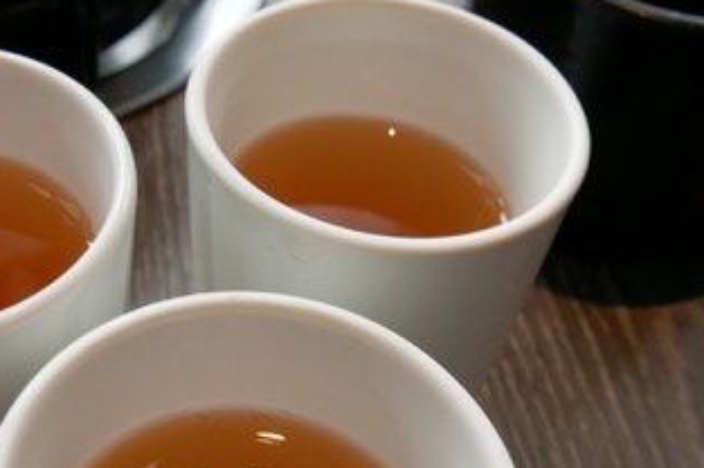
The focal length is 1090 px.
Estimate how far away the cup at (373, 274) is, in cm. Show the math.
Endpoints: (185, 91), (562, 224)
True size ≈ 9.0 cm
Size in the image = sqrt((562 - 185)^2 + (224 - 91)^2) = 400 px
Depth = focal length * true size / size in the image = 1090 * 9.0 / 400 = 24.5 cm
